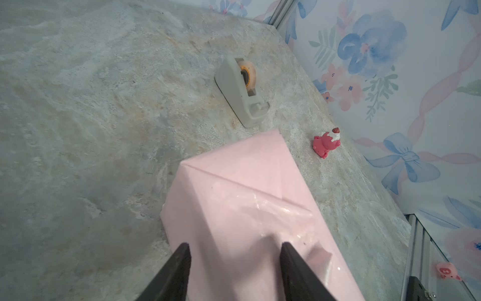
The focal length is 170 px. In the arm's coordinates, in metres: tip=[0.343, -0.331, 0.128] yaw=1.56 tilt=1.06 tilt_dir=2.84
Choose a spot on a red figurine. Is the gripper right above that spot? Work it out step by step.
Red figurine: at (324, 143)
Where the gripper would land: (237, 248)
Offset right in the image ~ 0.257 m
Offset up in the image ~ 0.193 m
Image right, in the arm's axes = (cos(yaw), sin(yaw)) = (cos(1.56), sin(1.56)) = (0.011, 1.000)
Image up, in the arm's axes = (-sin(yaw), cos(yaw)) = (-1.000, 0.011)
Move = offset right * image right + offset up * image up = 0.257 * (0.011, 1.000) + 0.193 * (-1.000, 0.011) = (-0.190, 0.259) m
New position = tip + move = (0.343, -0.331) + (-0.190, 0.259) = (0.153, -0.072) m
Length of the move = sqrt((-0.190)**2 + 0.259**2) = 0.321 m
Lined up (within 0.02 m)? 0.321 >= 0.02, so no
